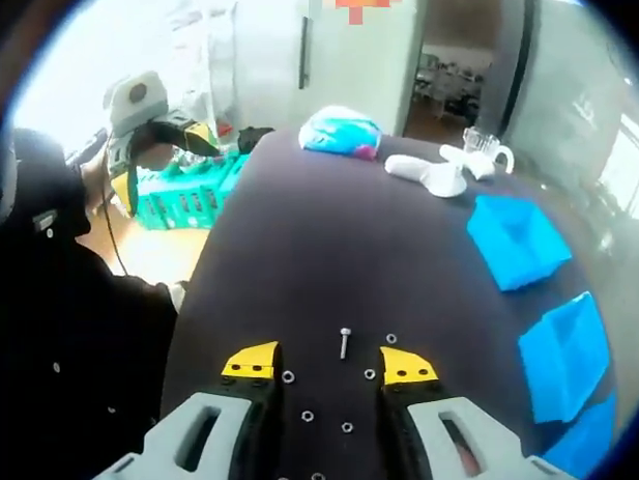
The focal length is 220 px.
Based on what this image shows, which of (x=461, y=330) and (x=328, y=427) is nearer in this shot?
(x=328, y=427)

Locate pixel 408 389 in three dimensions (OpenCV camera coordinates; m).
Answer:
(0.032, 0.055, 0.062)

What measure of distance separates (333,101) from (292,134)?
1148 mm

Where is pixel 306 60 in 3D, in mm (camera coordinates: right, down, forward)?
(-116, -1196, 1105)

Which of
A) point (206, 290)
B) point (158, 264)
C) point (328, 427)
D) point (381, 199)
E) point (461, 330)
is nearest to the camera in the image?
point (328, 427)

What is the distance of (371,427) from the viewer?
0.11 metres

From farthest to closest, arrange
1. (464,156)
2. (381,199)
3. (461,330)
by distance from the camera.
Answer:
1. (464,156)
2. (381,199)
3. (461,330)

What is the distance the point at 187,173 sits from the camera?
3.778ft

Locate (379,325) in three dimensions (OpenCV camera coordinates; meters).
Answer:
(0.050, 0.072, 0.171)

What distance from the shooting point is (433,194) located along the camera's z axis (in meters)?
0.30

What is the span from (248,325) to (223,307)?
3.0 centimetres

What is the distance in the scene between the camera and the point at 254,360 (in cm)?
8.5

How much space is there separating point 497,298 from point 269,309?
0.24 m

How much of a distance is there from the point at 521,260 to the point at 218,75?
1.95 meters

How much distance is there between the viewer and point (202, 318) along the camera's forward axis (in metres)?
0.17

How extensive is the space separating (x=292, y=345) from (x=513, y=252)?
0.24m

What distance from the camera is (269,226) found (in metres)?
0.25

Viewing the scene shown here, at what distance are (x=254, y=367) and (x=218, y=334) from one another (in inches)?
4.09

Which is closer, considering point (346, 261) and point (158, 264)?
point (346, 261)

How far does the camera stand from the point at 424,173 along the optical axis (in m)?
0.31

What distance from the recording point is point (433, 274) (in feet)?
0.68

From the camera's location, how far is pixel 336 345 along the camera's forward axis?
160 millimetres

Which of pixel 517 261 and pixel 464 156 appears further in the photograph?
pixel 464 156
